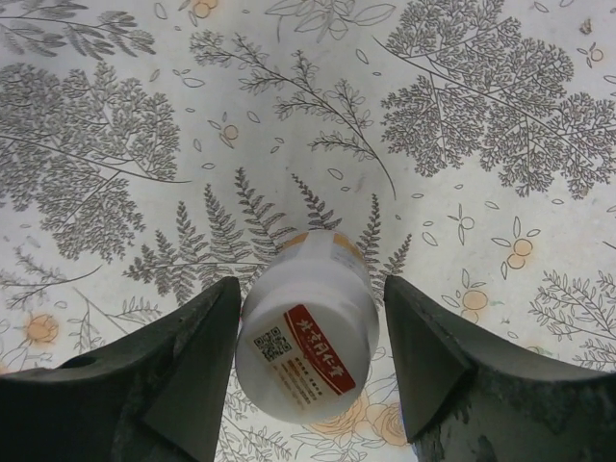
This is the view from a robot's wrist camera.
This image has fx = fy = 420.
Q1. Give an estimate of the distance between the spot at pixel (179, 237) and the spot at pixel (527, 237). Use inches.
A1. The estimated distance from the spot at pixel (527, 237) to the spot at pixel (179, 237) is 7.3 inches.

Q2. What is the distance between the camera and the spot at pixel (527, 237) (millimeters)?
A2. The range from the camera to the spot at pixel (527, 237) is 213 millimeters.

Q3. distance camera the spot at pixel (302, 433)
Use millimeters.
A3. The spot at pixel (302, 433) is at a depth of 239 millimeters.

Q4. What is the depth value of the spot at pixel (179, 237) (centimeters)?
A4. In camera coordinates, the spot at pixel (179, 237) has a depth of 22.9 centimeters.

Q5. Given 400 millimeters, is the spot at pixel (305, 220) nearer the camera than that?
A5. yep

